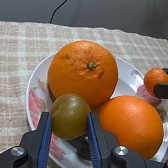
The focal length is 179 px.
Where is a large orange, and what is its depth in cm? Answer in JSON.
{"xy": [82, 73], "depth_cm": 16.6}
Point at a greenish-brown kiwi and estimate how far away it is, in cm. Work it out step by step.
Pixel: (69, 116)
Edge pixels: (64, 139), (74, 93)
Span in pixels = sqrt((74 - 64)^2 + (139 - 93)^2) = 47 px
Real span ≈ 3.4 cm
Depth = focal length * real span / span in pixels = 179 * 3.4 / 47 = 12.9 cm
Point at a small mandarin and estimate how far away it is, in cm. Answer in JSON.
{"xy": [157, 79], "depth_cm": 19.4}
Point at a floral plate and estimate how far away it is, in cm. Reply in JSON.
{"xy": [34, 92], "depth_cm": 17.8}
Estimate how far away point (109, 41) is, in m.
0.35
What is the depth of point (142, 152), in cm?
13.4
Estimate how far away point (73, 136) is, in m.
0.12
